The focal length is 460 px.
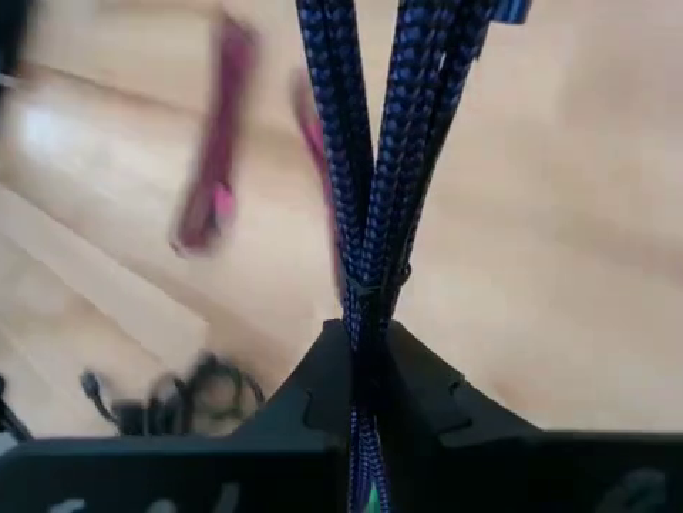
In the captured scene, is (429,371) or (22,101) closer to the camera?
(429,371)

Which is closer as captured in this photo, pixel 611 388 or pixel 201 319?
pixel 611 388

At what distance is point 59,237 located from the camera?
0.43 m

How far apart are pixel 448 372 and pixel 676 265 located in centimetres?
16.3

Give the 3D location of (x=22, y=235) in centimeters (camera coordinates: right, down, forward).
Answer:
(-33.6, -2.2, 46.7)

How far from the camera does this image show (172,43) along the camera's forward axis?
37.1 cm

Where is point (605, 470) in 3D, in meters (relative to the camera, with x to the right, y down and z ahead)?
(0.020, 0.017, 0.036)

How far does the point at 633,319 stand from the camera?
0.20 metres

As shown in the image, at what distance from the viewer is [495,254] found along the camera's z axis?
0.743ft

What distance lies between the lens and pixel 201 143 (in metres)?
0.34

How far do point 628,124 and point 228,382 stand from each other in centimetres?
25.7

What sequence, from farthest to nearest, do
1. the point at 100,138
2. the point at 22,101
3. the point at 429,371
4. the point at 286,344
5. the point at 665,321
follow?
the point at 22,101 → the point at 100,138 → the point at 286,344 → the point at 665,321 → the point at 429,371

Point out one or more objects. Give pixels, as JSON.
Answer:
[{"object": "folded blue-black cable together", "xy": [360, 308]}, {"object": "blue-black braided USB-C cable", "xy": [364, 157]}]

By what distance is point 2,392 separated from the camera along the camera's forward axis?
0.45 m

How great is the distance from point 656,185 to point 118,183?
37.9cm

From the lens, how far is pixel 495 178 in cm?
23.0

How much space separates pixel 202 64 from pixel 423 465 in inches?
13.89

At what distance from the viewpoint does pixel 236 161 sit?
1.052 feet
